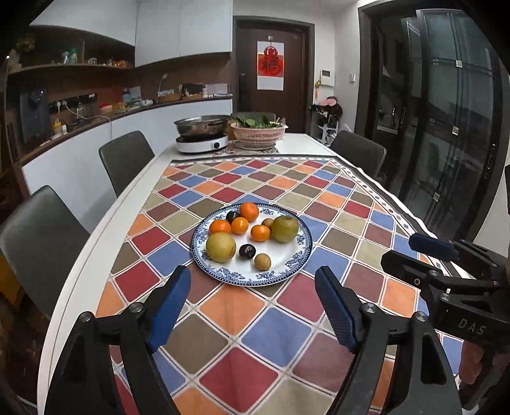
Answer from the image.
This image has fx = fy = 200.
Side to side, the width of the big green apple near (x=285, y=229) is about 4.9 cm.
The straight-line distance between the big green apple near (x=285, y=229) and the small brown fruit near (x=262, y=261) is 7.3 cm.
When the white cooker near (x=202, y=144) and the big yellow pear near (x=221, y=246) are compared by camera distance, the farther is the white cooker.
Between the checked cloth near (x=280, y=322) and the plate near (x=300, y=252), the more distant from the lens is the plate.
